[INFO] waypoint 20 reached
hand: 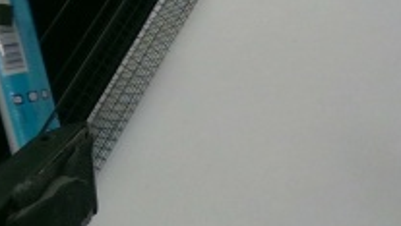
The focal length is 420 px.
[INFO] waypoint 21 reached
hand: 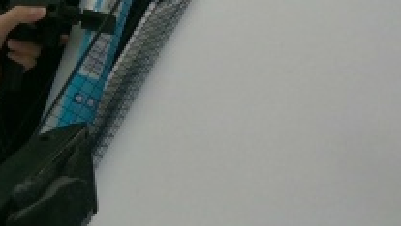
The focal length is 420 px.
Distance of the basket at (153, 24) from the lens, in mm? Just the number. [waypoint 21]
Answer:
606
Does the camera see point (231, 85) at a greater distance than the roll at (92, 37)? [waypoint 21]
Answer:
No
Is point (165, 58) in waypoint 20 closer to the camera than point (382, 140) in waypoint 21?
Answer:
No
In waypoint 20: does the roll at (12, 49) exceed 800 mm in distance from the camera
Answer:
No
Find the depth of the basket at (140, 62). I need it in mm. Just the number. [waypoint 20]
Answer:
576
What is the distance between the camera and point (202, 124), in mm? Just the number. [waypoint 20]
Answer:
368
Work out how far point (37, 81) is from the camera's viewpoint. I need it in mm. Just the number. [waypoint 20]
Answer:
500
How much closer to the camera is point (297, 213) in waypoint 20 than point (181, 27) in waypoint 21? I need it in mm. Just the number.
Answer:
288
